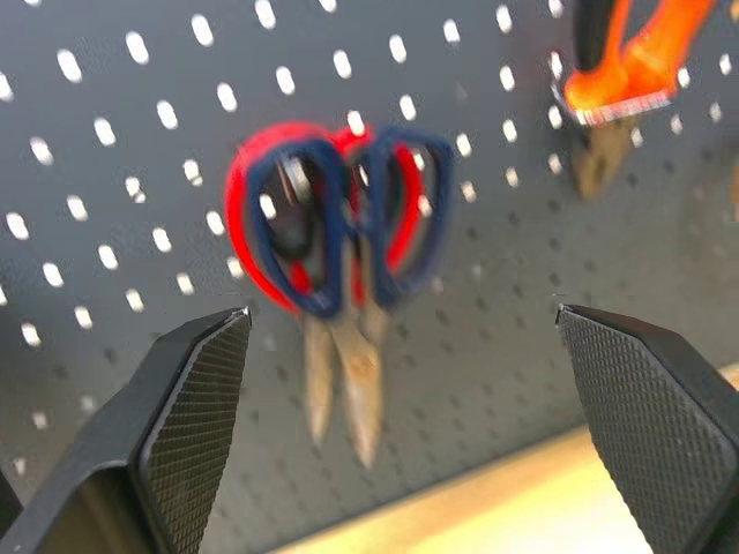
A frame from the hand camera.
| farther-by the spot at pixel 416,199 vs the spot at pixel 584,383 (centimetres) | 11 |
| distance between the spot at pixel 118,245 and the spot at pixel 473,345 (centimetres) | 20 |
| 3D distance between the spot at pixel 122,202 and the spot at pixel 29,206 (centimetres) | 3 |
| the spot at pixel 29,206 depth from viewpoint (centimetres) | 18 |
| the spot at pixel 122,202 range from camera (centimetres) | 19 |
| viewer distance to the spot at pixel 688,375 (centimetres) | 7 |
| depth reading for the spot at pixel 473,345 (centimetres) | 28 |
